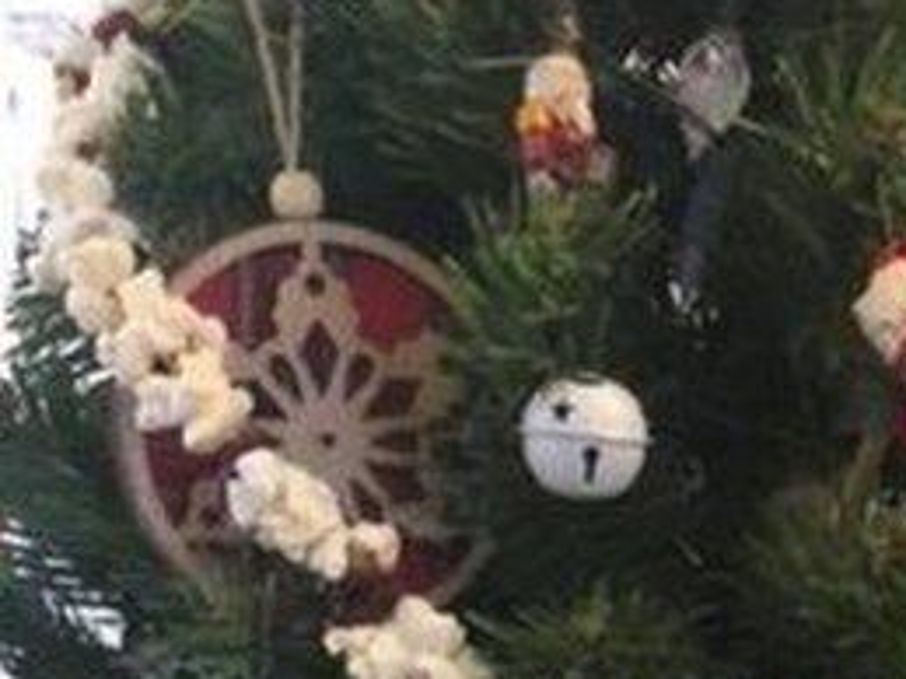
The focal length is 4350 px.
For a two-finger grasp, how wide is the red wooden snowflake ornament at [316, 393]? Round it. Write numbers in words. nine centimetres
